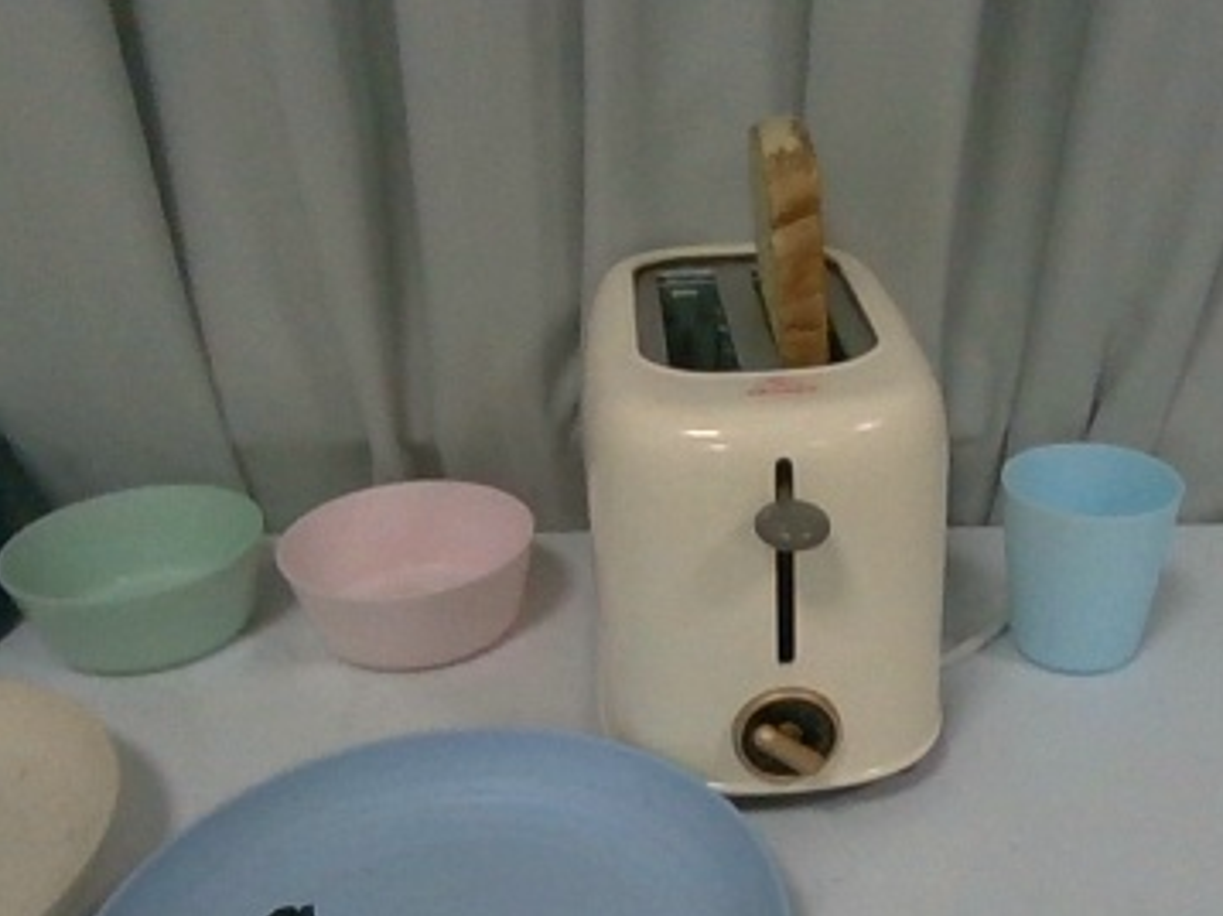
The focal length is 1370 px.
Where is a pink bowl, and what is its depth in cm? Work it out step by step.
Location: (415, 541)
Opposite edges: (285, 574), (524, 574)
Apparent size = 524 − 285 = 239 px
Real size ≈ 11.5 cm
Depth = focal length × real size / apparent size = 1370 × 11.5 / 239 = 65.9 cm
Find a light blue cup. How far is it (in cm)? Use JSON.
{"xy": [1111, 541], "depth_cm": 56.0}
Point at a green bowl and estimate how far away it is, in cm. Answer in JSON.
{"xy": [87, 558], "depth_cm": 66.0}
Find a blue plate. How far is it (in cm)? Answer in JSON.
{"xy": [551, 910], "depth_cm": 47.6}
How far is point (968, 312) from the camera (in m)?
0.649
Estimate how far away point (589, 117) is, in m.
0.591
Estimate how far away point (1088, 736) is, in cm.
56.4
